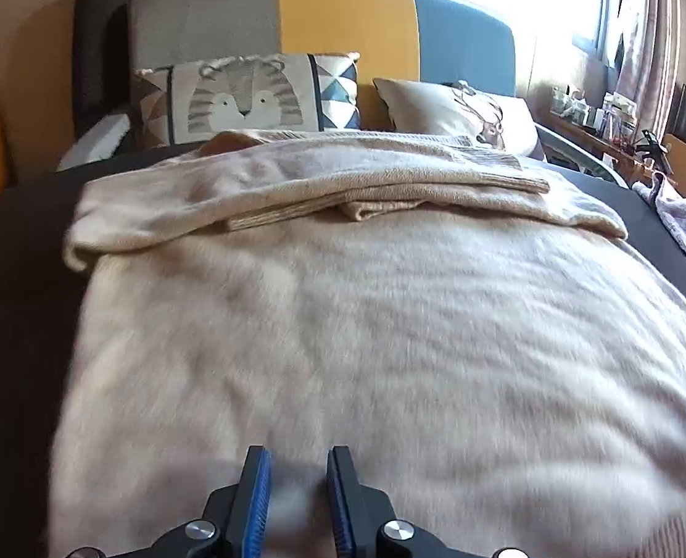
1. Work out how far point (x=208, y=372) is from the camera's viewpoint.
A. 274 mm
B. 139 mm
B
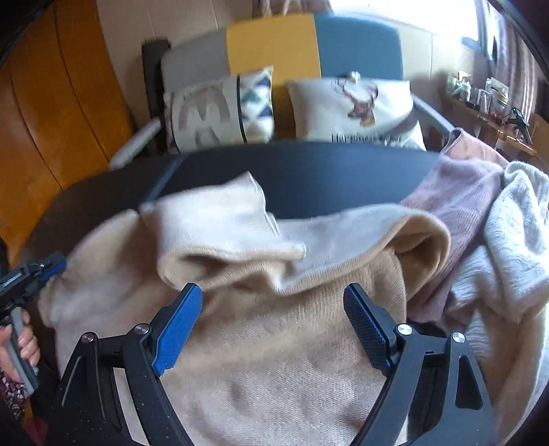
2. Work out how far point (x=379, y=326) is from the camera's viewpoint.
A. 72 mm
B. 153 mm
A
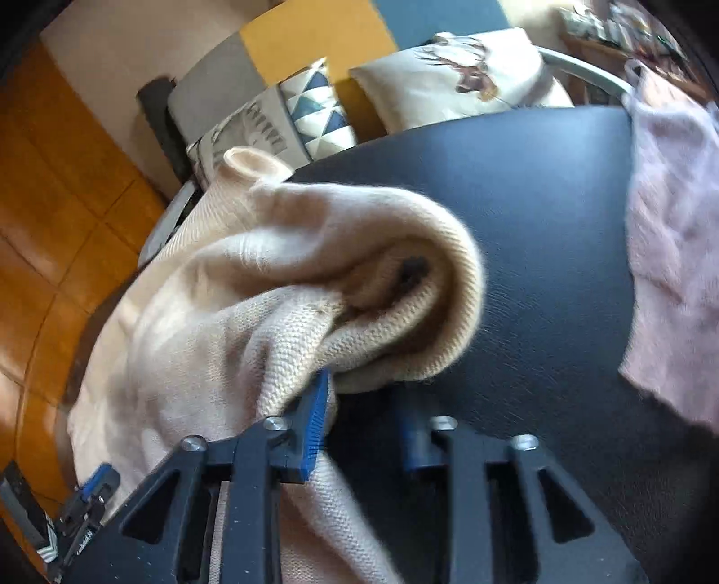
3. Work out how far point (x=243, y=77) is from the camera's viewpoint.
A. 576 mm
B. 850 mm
A
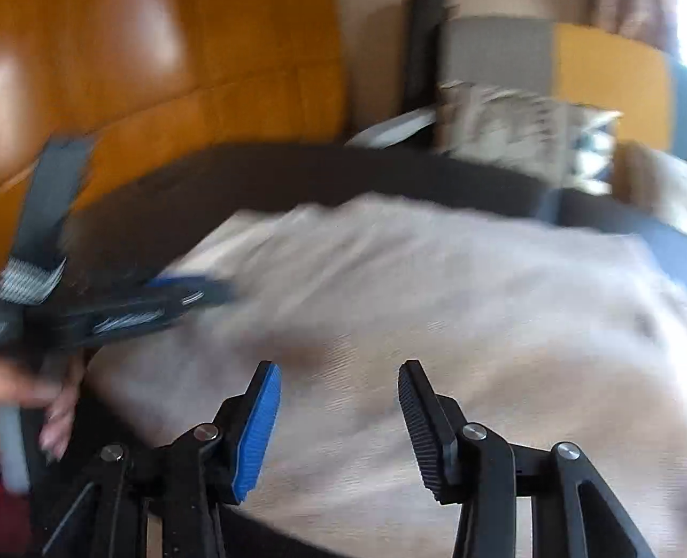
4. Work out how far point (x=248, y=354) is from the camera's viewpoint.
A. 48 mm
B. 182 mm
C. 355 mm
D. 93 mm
B
